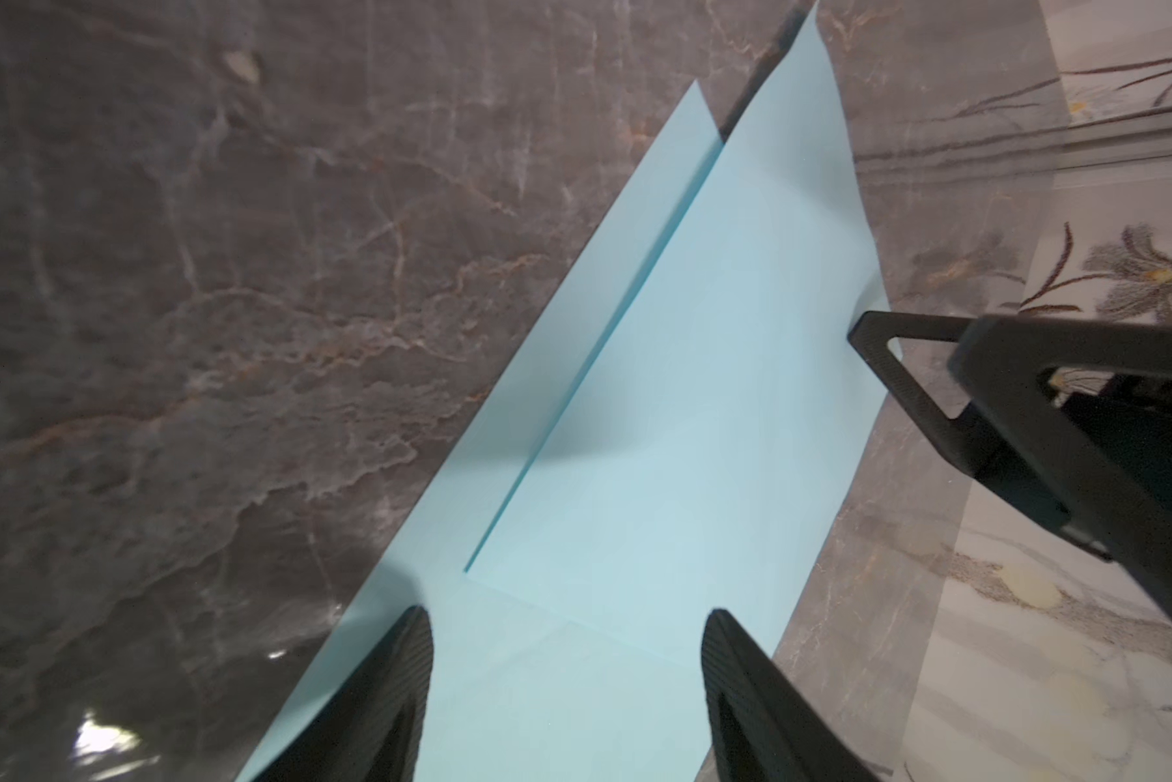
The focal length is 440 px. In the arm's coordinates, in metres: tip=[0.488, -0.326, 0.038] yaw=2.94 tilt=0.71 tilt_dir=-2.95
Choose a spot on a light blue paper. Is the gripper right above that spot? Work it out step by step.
Light blue paper: pixel (669, 514)
Going straight down, the gripper lands at: (508, 582)
Error right in the image ~ 0.060 m
Error up in the image ~ -0.001 m
Image right, in the arm's axes = (cos(yaw), sin(yaw)) = (cos(2.94), sin(2.94)) = (-0.980, 0.200)
Image up, in the arm's axes = (-sin(yaw), cos(yaw)) = (-0.200, -0.980)
Move = error right * image right + error up * image up = 0.060 * (-0.980, 0.200) + (-0.001) * (-0.200, -0.980) = (-0.059, 0.013) m
Goal = tip + move = (0.488, -0.326) + (-0.059, 0.013) = (0.429, -0.313) m
Length of the move = sqrt((-0.059)**2 + 0.013**2) = 0.060 m
Lined up (within 0.02 m)? 0.060 >= 0.02, so no
